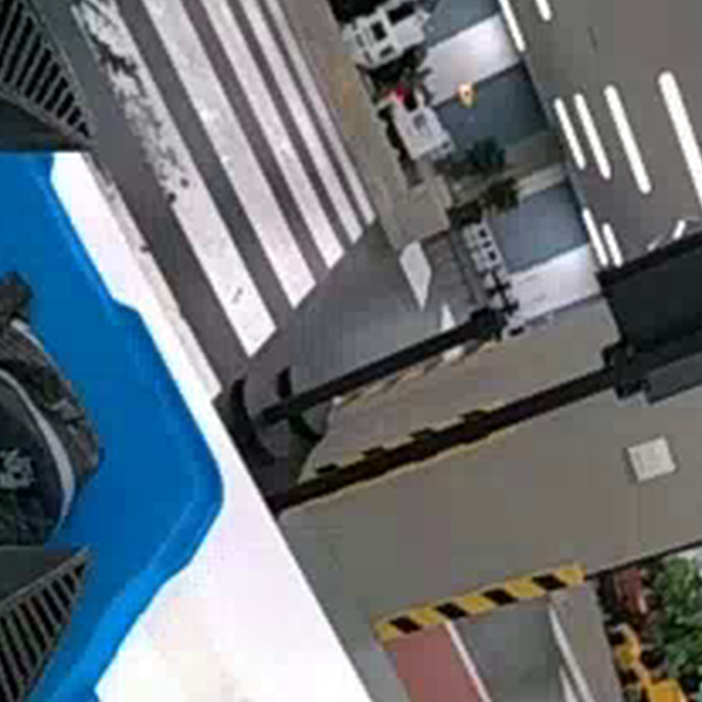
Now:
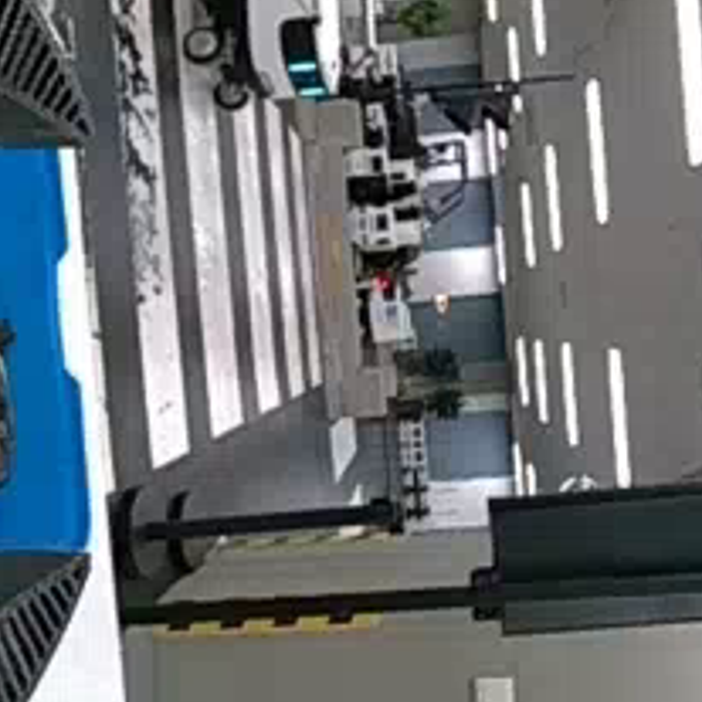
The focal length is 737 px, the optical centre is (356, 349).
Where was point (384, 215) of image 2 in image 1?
[378, 22]
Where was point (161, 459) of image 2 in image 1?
[252, 346]
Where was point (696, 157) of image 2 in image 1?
out of view
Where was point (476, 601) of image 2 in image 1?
[615, 380]
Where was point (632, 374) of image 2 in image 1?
[692, 94]
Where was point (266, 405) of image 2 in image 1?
[331, 259]
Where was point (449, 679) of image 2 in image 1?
[603, 458]
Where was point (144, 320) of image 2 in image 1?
[183, 218]
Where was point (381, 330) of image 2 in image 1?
[415, 144]
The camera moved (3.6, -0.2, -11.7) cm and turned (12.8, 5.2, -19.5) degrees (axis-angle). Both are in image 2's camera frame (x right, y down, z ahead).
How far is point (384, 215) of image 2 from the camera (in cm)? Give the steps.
Same point in image 1: (378, 22)
Lens distortion: small
Corrected for the turn = (378, 22) rotated by (-12.8, -5.2, 19.5) degrees = (387, 215)
Shift in x = 387 - 384 = 3 px, too small to triangulate
Depth by eye ≈ 918.5 cm
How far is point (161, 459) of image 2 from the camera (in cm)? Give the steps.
Same point in image 1: (252, 346)
Lens distortion: small
Corrected for the turn = (252, 346) rotated by (-12.8, -5.2, 19.5) degrees = (160, 464)
Shift in y = 464 - 459 = 5 px, too small to triangulate
Depth by eye ≈ 278.1 cm
